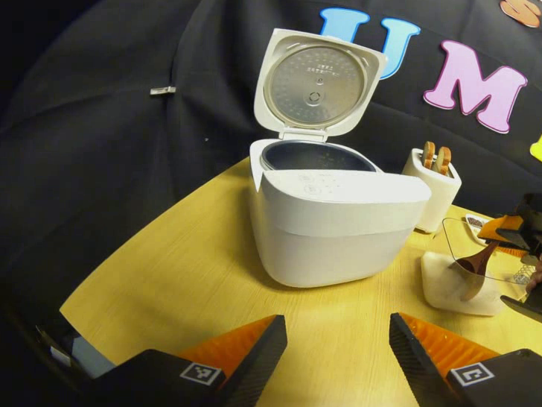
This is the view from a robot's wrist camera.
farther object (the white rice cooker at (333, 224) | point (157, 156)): Point (157, 156).
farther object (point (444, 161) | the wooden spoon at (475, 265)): Point (444, 161).
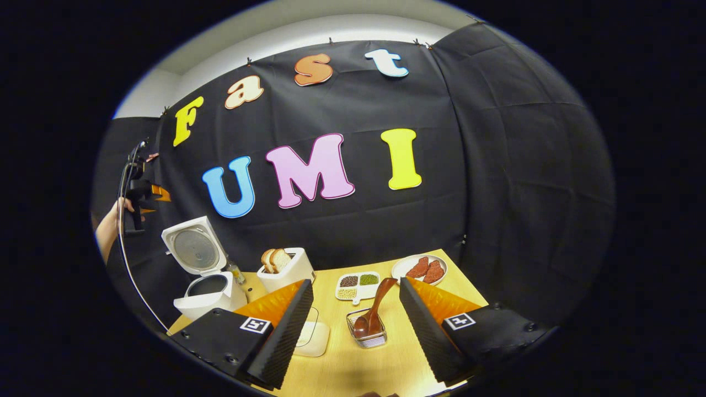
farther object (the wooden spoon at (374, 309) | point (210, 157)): Point (210, 157).
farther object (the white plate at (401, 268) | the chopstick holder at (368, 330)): The white plate.
